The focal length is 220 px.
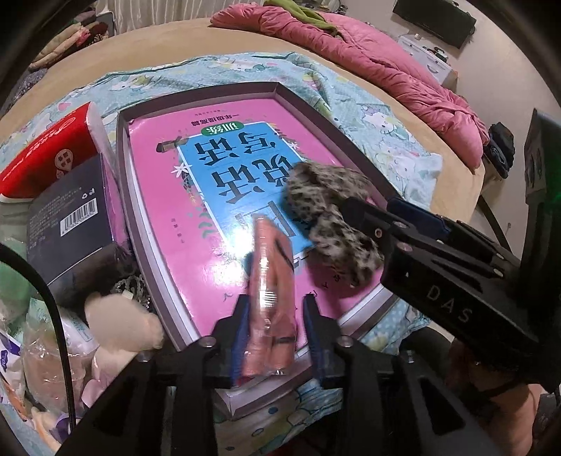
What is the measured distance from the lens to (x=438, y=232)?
0.129 meters

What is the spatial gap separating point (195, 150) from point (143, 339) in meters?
0.176

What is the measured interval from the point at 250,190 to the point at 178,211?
6.4cm

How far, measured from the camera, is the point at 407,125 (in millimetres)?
372

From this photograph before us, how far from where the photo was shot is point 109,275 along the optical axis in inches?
3.92

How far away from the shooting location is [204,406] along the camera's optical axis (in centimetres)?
4.5

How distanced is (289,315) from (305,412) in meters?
0.084

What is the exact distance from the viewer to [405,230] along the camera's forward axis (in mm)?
91

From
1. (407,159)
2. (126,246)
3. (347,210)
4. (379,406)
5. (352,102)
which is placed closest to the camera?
(379,406)

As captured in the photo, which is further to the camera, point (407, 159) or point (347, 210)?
point (407, 159)

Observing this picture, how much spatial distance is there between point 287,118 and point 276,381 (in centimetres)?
28.8

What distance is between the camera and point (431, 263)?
66 millimetres

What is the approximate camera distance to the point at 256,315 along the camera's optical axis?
11.1 centimetres

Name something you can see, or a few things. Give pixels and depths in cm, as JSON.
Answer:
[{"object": "orange packet", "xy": [272, 305], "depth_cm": 11.4}]

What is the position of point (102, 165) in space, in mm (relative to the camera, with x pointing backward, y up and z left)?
(-94, 50, 110)

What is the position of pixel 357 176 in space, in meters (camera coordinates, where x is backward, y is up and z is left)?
(-0.175, 0.061, -0.070)

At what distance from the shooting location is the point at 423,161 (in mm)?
292

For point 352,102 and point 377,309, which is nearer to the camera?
point 377,309
